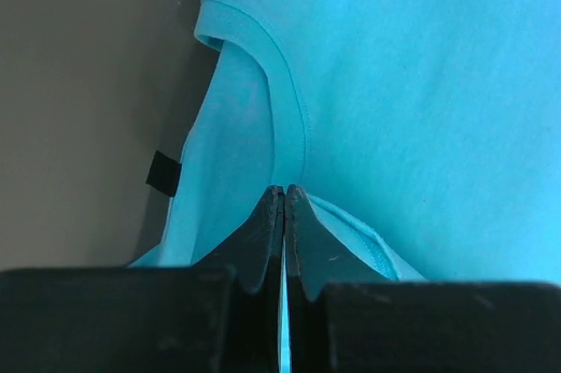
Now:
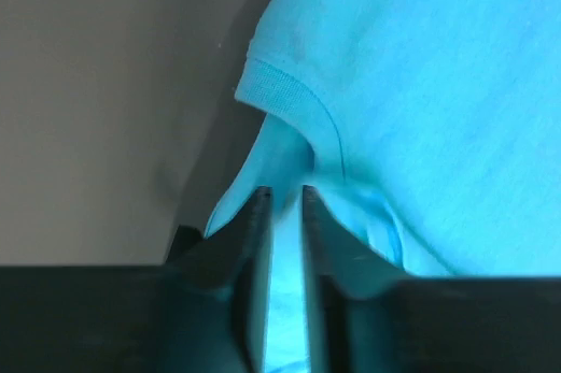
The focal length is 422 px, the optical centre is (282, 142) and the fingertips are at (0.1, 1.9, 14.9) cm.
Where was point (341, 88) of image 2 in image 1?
[285, 25]
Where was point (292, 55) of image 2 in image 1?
out of view
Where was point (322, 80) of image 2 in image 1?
[265, 12]
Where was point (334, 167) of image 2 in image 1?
[287, 93]
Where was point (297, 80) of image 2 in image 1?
[244, 12]
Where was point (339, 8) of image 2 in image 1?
out of view
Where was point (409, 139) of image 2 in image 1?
[351, 71]
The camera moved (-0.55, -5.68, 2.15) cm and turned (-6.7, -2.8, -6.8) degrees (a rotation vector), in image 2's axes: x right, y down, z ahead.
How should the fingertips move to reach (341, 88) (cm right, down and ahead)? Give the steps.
Same point in image 1: (285, 25)
Lens distortion: small
With the camera's turn undone = (285, 25) rotated by (6.7, 2.8, 6.8) degrees = (324, -28)
Parallax in y = -28 - 88 = -116 px
Pixels from centre = -28 - 142 = -170 px
Depth = (focal length * move down - pixels from centre * move ahead) / parallax = (422 * (-5.68) - (-170) * 2.15) / (-116) = (-2396.96 - (-365.5)) / (-116) = -2031.46 / (-116) = 17.5 cm
Right of the camera = (x - centre x) * depth / focal length = (341 - 282) * 17.5 / 422 = 2.4 cm
Down from the camera = (y - centre y) * depth / focal length = (88 - 142) * 17.5 / 422 = -2.2 cm
Offset = (right, down, depth) - fingertips = (2.4, -2.2, 17.5) - (0.1, 1.9, 14.9) = (2.3, -4.1, 2.6) cm
Is that point where the fingertips would close? no
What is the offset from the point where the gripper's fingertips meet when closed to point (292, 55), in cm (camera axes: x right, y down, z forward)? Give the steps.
Same point in image 1: out of view, so can't triangulate
Depth ~ 15.5 cm
Right of the camera = (x - centre x) * depth / focal length = (292 - 282) * 15.5 / 422 = 0.4 cm
Down from the camera = (y - centre y) * depth / focal length = (55 - 142) * 15.5 / 422 = -3.2 cm
Offset = (right, down, depth) - fingertips = (0.4, -3.2, 15.5) - (0.1, 1.9, 14.9) = (0.3, -5.1, 0.6) cm
Is that point where the fingertips would close? no
